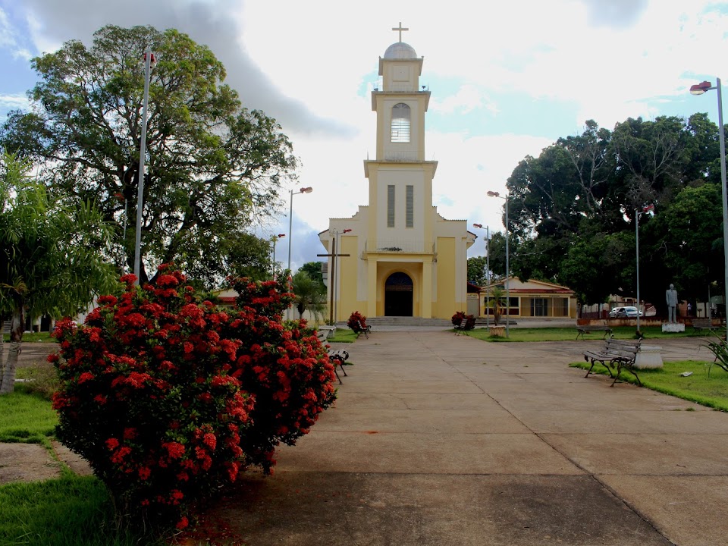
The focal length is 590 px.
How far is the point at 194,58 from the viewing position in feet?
77.2

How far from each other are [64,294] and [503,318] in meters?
42.5

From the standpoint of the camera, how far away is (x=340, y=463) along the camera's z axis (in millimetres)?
5618

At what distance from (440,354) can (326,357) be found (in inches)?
531

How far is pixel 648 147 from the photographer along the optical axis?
3620cm

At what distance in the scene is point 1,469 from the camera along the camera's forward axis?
5.28 m

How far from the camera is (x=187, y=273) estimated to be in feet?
70.9

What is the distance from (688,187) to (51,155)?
30.6m

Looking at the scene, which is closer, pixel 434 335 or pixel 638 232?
pixel 434 335

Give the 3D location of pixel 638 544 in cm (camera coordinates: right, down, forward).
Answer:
(177, 176, 382)

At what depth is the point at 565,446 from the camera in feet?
20.9

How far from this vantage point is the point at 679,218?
98.5 ft

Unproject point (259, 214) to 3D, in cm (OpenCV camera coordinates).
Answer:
(-458, -258, 2564)

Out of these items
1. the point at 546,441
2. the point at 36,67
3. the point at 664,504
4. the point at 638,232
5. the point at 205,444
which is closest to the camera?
the point at 205,444

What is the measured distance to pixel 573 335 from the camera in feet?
90.0

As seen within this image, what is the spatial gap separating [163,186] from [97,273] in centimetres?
1246

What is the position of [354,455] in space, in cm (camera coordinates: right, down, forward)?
(-10, 184, 592)

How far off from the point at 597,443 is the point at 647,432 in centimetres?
100

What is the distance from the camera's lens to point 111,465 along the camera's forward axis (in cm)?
359

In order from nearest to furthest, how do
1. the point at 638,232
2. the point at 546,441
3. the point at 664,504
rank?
the point at 664,504 < the point at 546,441 < the point at 638,232

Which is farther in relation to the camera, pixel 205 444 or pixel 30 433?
pixel 30 433

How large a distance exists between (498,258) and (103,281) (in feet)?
117

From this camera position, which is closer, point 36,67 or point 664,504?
point 664,504
